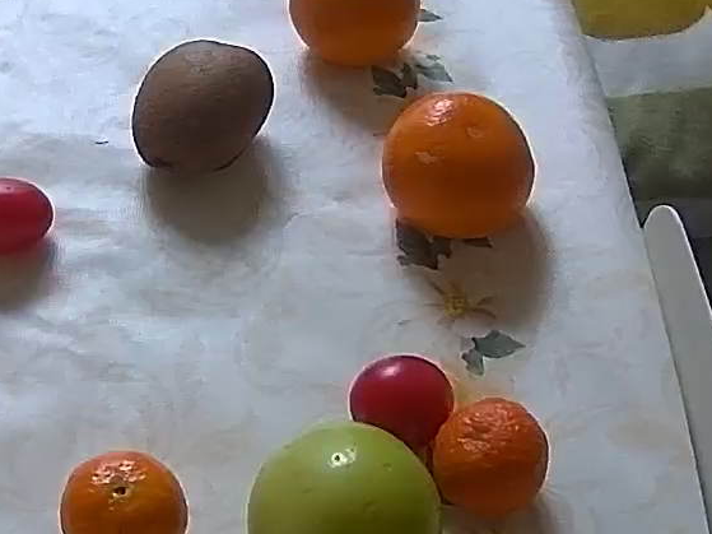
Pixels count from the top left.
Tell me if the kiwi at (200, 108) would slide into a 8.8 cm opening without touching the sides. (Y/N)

Y

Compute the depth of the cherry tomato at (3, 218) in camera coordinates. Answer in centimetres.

It's roughly 33.5 cm from the lens.

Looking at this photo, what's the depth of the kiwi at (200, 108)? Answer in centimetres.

The depth is 34.6 cm.

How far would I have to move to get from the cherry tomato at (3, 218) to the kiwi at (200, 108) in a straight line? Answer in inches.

Just about 3.3 in.

